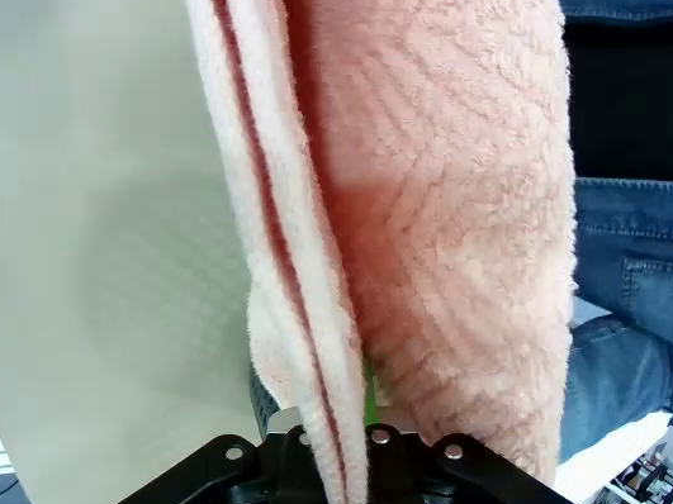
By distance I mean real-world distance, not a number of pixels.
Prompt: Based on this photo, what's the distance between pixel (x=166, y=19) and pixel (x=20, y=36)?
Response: 16.7 cm

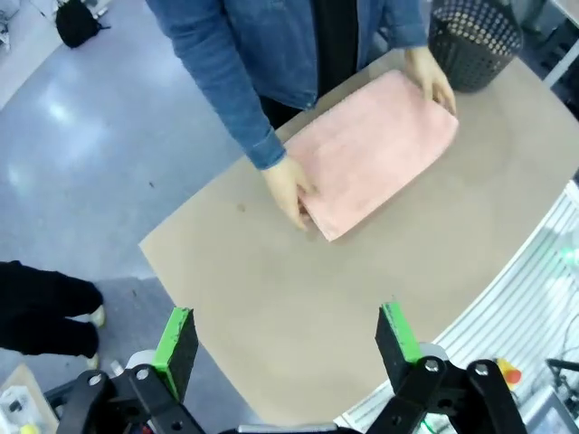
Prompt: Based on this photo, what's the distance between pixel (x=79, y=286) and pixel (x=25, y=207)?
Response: 109.5 cm

